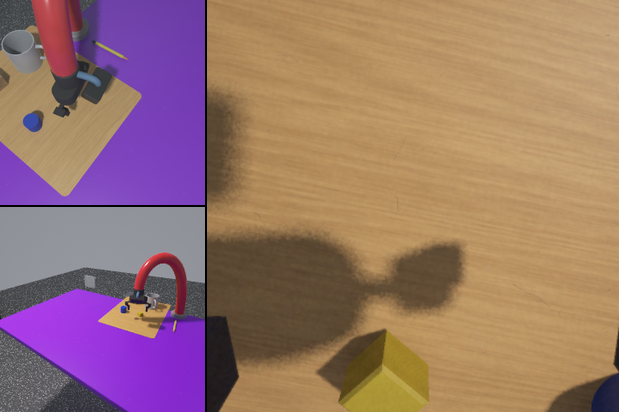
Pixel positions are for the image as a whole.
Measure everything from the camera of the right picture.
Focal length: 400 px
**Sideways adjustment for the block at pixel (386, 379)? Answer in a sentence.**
Relative to the jaws, the side-to-side position of the block at pixel (386, 379) is 0.013 metres left.

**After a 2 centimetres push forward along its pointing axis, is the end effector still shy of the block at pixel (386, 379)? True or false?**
True

